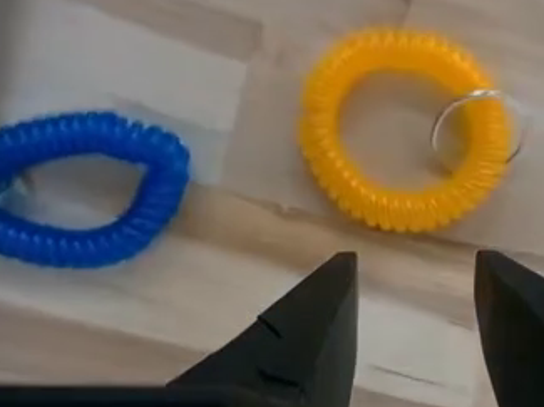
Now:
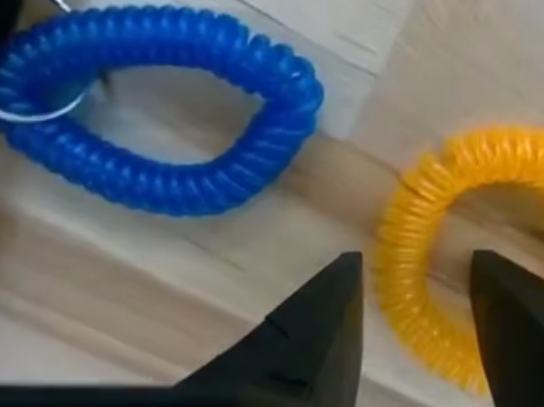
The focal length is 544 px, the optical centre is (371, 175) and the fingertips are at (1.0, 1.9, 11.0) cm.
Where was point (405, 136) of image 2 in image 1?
[262, 174]
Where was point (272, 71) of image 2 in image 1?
[146, 144]
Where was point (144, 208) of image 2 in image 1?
[69, 266]
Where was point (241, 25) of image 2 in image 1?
[119, 117]
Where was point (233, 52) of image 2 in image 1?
[115, 137]
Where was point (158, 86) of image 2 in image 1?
[66, 173]
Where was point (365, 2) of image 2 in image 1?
[210, 84]
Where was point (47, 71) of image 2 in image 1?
out of view
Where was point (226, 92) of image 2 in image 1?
[119, 168]
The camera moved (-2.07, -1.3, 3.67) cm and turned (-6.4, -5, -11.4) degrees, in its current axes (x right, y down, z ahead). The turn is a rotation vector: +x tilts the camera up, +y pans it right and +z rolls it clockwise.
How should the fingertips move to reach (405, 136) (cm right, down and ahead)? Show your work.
Match in image 1: (262, 174)
Lens distortion: small
Without the rotation = (262, 174) rotated by (6.4, 5, 11.4) degrees = (318, 97)
Shift in x = 318 − 405 = -87 px
Pixels from centre = 318 − 371 = -53 px
Depth = (focal length × move right − pixels from centre × move ahead) / shift = (544 × (-2.07) − (-53) × 3.67) / (-87) = (-1126.08 − (-194.51)) / (-87) = -931.57 / (-87) = 10.7 cm
Right of the camera = (x − centre x) × depth / focal length = (405 − 371) × 10.7 / 544 = 0.7 cm
Down from the camera = (y − centre y) × depth / focal length = (136 − 175) × 10.7 / 544 = -0.8 cm
From the fingertips = (right, down, depth) − fingertips = (0.7, -0.8, 10.7) − (1.0, 1.9, 11.0) = (-0.3, -2.7, -0.3) cm
If I closed now, would that point be between the fingertips? no
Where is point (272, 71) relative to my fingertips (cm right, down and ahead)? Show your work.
Match in image 1: (146, 144)
Lens distortion: small
Without the rotation = (146, 144) rotated by (6.4, 5, 11.4) degrees = (213, 46)
Shift in x = 213 − 272 = -59 px
Pixels from centre = 213 − 371 = -158 px
Depth = (focal length × move right − pixels from centre × move ahead) / shift = (544 × (-2.07) − (-158) × 3.67) / (-59) = (-1126.08 − (-579.86)) / (-59) = -546.22 / (-59) = 9.3 cm
Right of the camera = (x − centre x) × depth / focal length = (272 − 371) × 9.3 / 544 = -1.7 cm
Down from the camera = (y − centre y) × depth / focal length = (71 − 175) × 9.3 / 544 = -1.8 cm
From the fingertips = (right, down, depth) − fingertips = (-1.7, -1.8, 9.3) − (1.0, 1.9, 11.0) = (-2.7, -3.7, -1.7) cm
If I closed now, would that point be between the fingertips? no
